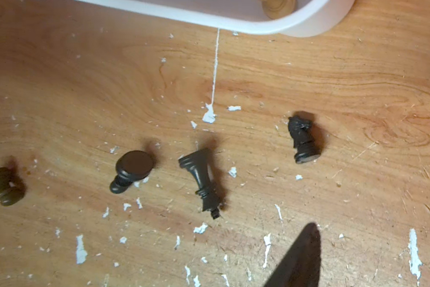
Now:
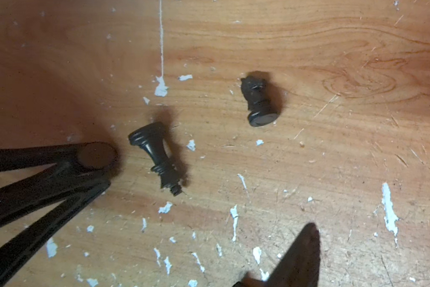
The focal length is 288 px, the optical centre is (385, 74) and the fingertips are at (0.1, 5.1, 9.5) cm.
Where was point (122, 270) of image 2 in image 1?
[150, 283]
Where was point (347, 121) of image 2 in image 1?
[383, 168]
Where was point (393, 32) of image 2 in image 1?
out of view
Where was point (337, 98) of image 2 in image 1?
[375, 146]
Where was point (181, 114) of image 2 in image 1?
[226, 141]
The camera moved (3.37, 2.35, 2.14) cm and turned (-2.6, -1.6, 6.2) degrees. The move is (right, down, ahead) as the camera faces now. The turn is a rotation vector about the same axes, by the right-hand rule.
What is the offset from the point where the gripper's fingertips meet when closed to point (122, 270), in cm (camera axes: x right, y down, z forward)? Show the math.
Match in image 1: (150, 283)
Lens distortion: small
Corrected for the turn = (150, 283) rotated by (2.6, 1.6, -6.2) degrees = (192, 282)
Parallax in x = 192 - 122 = 70 px
Pixels from centre = 192 - 385 = -193 px
Depth = (focal length * move right - pixels from centre * move ahead) / parallax = (288 * 3.37 - (-193) * 2.14) / 70 = (970.56 - (-413.02)) / 70 = 1383.58 / 70 = 19.8 cm
Right of the camera: about -18.2 cm
Down from the camera: about 12.7 cm
From the fingertips = (right, down, depth) - fingertips = (-18.2, 12.7, 19.8) - (0.1, 5.1, 9.5) = (-18.3, 7.6, 10.3) cm
Between the fingers? no
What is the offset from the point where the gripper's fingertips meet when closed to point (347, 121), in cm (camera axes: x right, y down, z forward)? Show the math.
Match in image 1: (383, 168)
Lens distortion: small
Corrected for the turn = (383, 168) rotated by (2.6, 1.6, -6.2) degrees = (400, 153)
Parallax in x = 400 - 347 = 53 px
Pixels from centre = 400 - 385 = 15 px
Depth = (focal length * move right - pixels from centre * move ahead) / parallax = (288 * 3.37 - 15 * 2.14) / 53 = (970.56 - 32.1) / 53 = 938.46 / 53 = 17.7 cm
Right of the camera: about -2.3 cm
Down from the camera: about 2.7 cm
From the fingertips = (right, down, depth) - fingertips = (-2.3, 2.7, 17.7) - (0.1, 5.1, 9.5) = (-2.4, -2.4, 8.2) cm
Between the fingers? no
